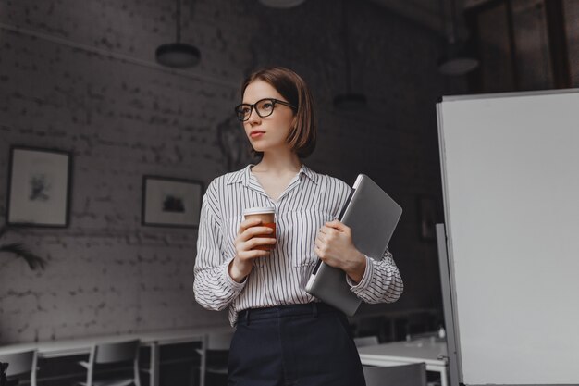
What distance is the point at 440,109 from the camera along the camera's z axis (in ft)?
7.16

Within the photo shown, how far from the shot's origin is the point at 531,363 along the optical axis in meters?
1.99

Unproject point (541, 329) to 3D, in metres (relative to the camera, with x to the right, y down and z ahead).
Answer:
(0.93, 0.51, 2.00)

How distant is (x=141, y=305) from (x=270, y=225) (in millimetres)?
4739

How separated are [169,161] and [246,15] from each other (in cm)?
224

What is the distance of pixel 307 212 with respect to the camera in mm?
1194

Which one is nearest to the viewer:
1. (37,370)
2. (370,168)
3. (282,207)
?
(282,207)

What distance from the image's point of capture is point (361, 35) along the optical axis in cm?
816

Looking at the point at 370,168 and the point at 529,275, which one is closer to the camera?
the point at 529,275

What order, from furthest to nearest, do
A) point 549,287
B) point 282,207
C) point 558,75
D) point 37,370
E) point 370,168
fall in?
point 370,168 → point 37,370 → point 558,75 → point 549,287 → point 282,207

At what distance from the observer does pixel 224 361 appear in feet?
18.2

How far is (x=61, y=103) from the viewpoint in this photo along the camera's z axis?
5.14m

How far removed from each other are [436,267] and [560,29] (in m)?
6.26

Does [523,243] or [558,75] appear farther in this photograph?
[558,75]

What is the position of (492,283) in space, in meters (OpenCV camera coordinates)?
(0.77, 0.35, 2.05)

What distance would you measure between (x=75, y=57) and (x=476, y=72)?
3747 mm

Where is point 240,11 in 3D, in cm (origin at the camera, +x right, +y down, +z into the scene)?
(-60, -226, 672)

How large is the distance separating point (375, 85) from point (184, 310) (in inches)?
180

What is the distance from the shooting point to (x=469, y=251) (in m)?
2.07

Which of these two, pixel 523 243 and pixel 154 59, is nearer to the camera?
pixel 523 243

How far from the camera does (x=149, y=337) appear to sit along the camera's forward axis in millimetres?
4738

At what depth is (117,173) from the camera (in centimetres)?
544

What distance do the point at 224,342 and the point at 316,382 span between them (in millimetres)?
3861
